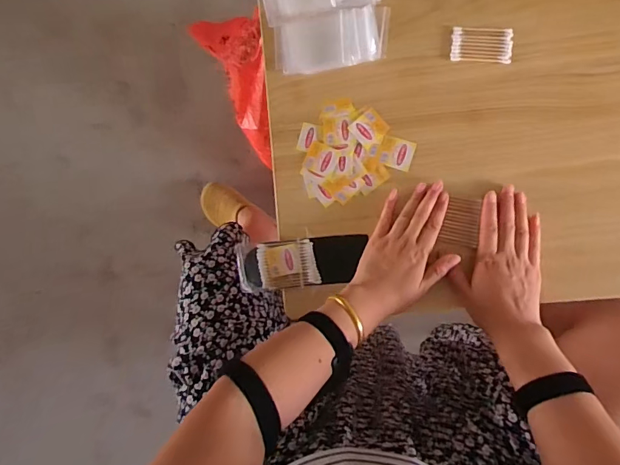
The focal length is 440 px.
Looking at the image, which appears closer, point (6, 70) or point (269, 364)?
point (269, 364)

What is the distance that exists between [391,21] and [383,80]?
0.077 meters

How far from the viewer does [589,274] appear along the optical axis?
53.1cm

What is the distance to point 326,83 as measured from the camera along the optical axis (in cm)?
59.3

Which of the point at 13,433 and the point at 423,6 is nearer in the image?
the point at 423,6

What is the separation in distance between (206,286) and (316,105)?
0.952 feet

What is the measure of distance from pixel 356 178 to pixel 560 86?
270 mm

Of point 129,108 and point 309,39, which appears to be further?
point 129,108

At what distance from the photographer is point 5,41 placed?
107.4cm

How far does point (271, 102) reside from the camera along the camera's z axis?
0.609 meters

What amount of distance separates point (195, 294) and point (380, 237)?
266 mm

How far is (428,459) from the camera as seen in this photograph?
51.8cm

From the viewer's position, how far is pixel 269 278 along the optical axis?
59.3cm

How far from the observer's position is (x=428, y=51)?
582 mm

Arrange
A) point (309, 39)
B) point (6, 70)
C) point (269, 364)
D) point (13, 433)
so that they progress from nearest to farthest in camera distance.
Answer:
point (269, 364)
point (309, 39)
point (13, 433)
point (6, 70)

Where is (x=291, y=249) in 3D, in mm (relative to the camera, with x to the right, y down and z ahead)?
(-25, 23, 589)

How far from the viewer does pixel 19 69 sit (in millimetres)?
1122

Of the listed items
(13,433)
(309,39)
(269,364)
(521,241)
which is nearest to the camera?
(269,364)

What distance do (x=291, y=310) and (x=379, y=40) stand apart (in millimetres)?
376

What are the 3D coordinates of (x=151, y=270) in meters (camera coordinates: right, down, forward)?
(-0.419, 0.100, 1.173)

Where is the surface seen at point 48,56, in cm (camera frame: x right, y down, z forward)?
(-67.6, -45.4, 114.6)

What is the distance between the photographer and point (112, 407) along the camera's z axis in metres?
1.096

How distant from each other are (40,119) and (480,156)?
113.5 centimetres
